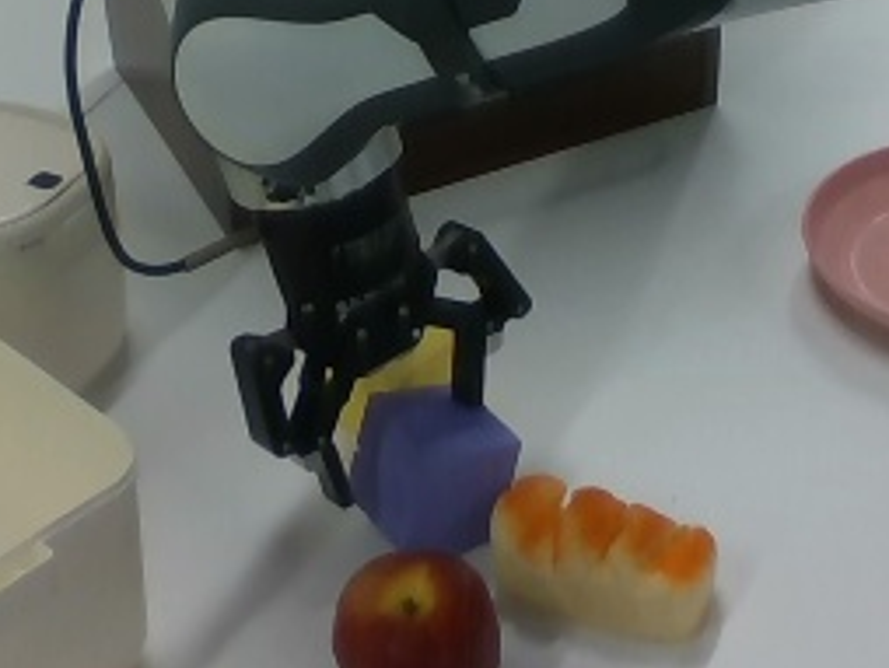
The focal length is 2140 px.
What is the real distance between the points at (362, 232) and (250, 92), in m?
0.185
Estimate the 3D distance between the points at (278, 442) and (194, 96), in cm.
24.5
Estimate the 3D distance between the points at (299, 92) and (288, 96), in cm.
0.5
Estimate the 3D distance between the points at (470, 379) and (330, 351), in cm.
9.1
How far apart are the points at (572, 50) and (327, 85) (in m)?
0.104
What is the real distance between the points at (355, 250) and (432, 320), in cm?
7.5
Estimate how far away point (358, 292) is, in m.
1.014
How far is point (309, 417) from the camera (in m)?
1.065
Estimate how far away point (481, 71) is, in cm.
79.6
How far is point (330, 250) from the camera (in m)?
1.005
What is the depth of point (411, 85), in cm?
81.3
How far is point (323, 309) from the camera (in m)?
1.035
